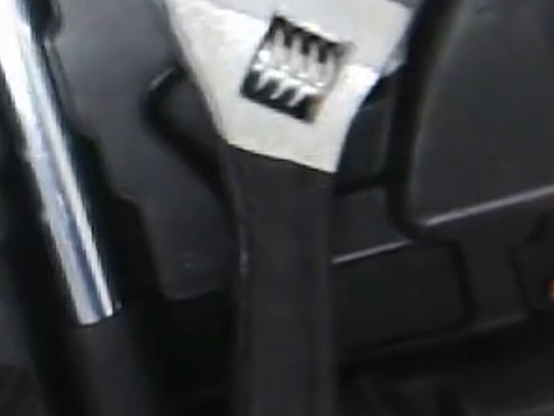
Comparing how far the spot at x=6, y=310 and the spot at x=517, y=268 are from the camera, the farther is the spot at x=517, y=268.
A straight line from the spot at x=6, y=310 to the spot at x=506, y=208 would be 9.4 centimeters long.
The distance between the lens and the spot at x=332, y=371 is 16.5 centimeters.
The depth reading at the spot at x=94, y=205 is 17.5 centimeters.
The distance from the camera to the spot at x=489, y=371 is 18.5 centimeters.
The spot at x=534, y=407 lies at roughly 18.1 centimeters from the camera.
